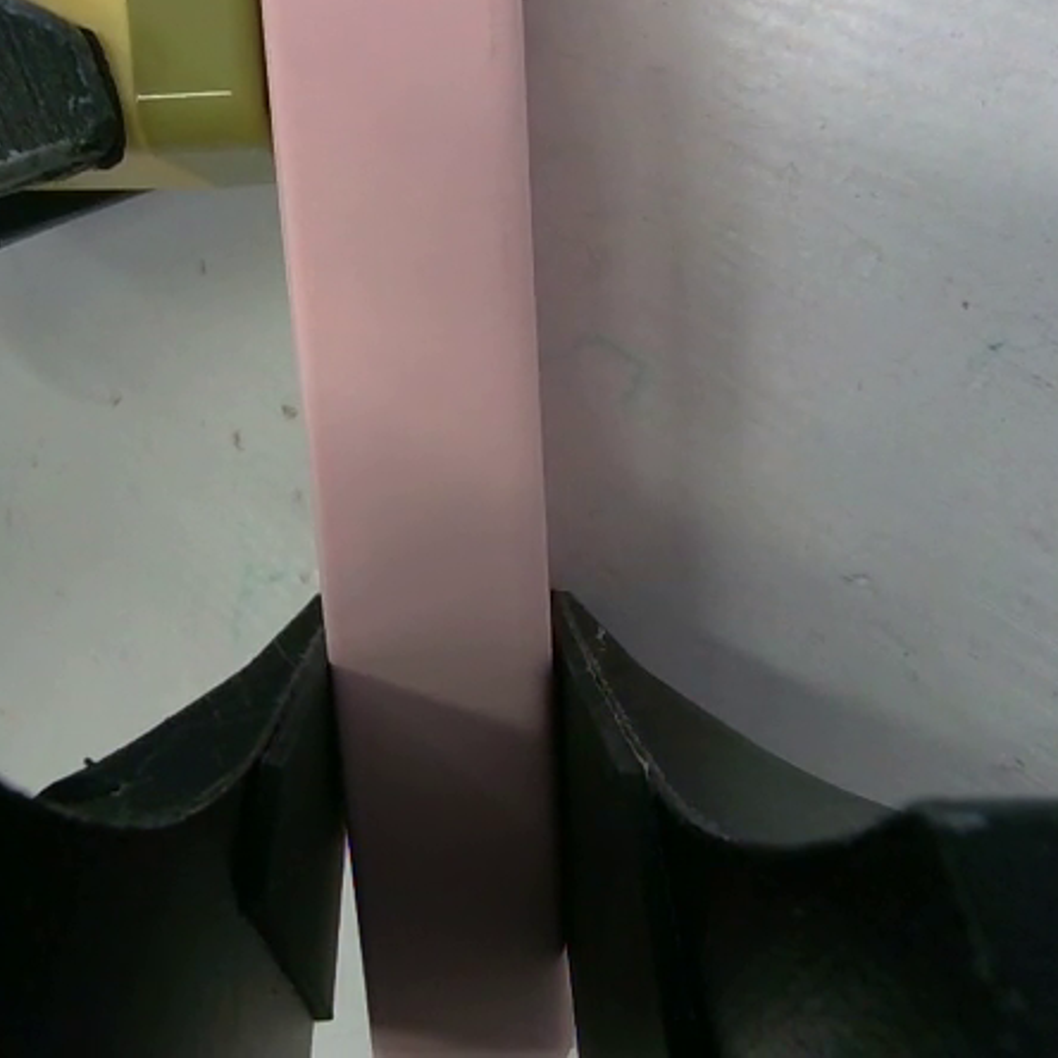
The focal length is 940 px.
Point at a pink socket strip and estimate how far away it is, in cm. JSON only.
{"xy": [391, 10], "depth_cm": 9.7}
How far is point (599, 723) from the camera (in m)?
0.093
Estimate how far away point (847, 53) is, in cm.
11.2
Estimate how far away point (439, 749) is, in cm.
11.4
